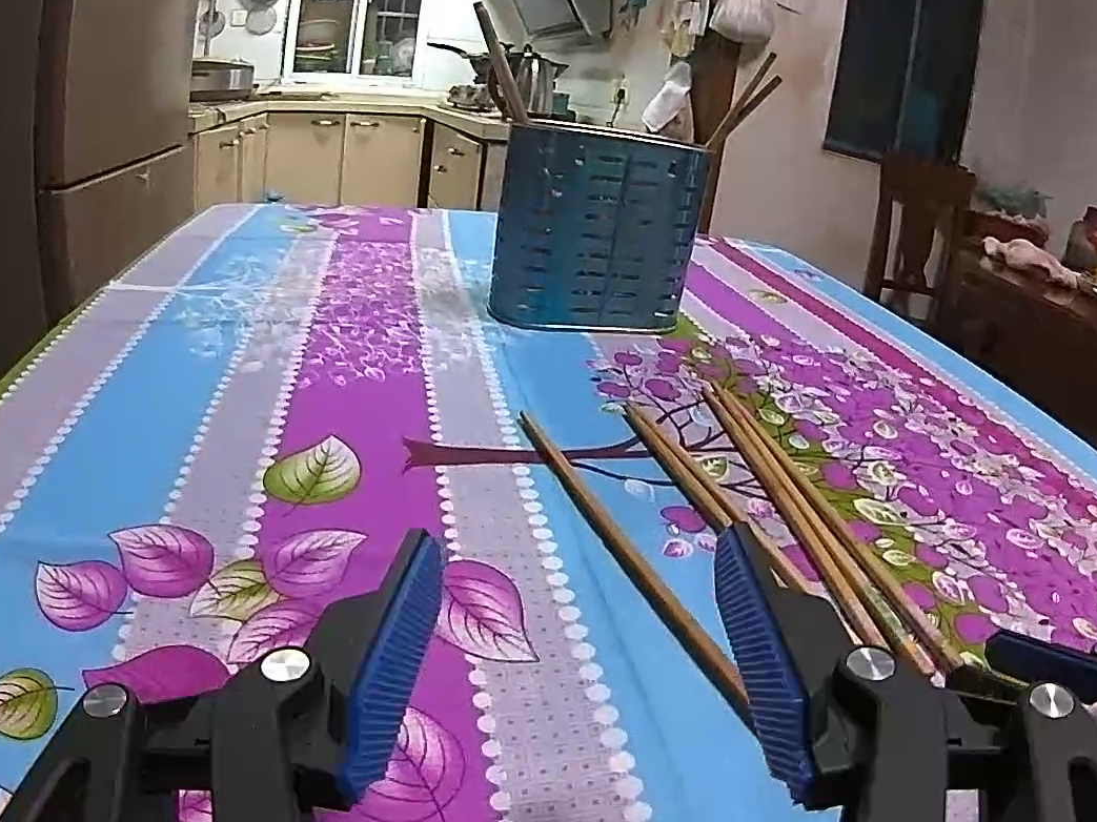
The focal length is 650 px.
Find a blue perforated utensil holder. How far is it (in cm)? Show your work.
Location: (600, 210)
Edge pixels: (498, 218), (692, 245)
Size in pixels = sqrt((692 - 498)^2 + (245 - 218)^2) = 196 px
Actual size: about 14.1 cm
Depth = focal length * actual size / size in pixels = 650 * 14.1 / 196 = 46.8 cm
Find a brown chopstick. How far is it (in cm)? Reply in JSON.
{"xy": [646, 580], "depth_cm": 23.5}
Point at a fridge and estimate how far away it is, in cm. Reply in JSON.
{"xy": [67, 101], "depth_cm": 58.9}
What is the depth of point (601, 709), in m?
0.181
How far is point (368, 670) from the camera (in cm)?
7.7
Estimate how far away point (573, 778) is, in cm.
15.6
